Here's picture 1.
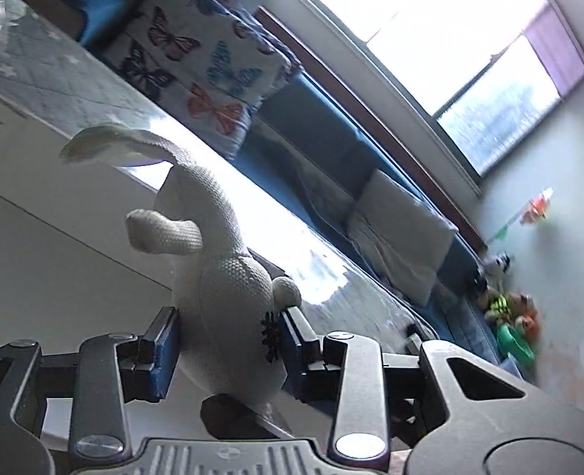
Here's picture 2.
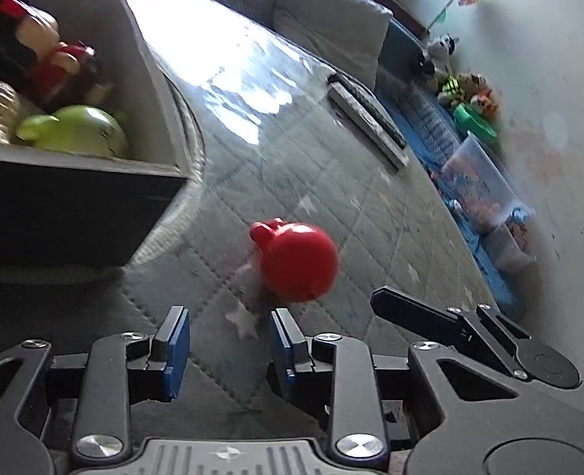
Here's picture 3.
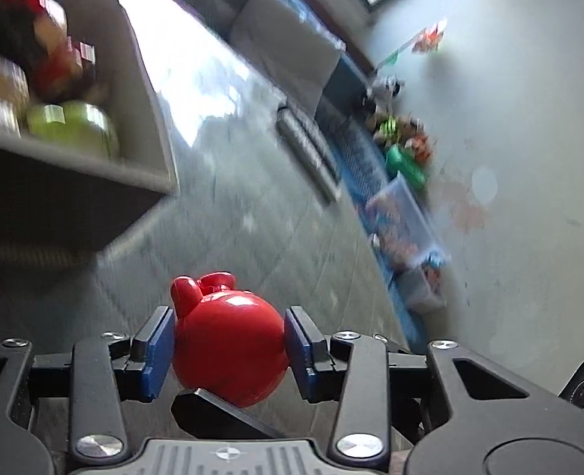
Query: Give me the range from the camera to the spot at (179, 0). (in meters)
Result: about 1.57 meters
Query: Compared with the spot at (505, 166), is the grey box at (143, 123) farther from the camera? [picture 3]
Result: nope
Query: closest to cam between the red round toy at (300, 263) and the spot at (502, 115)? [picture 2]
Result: the red round toy at (300, 263)
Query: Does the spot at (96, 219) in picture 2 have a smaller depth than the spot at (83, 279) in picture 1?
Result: yep
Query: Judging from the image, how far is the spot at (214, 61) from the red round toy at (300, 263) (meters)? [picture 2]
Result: about 0.28 meters
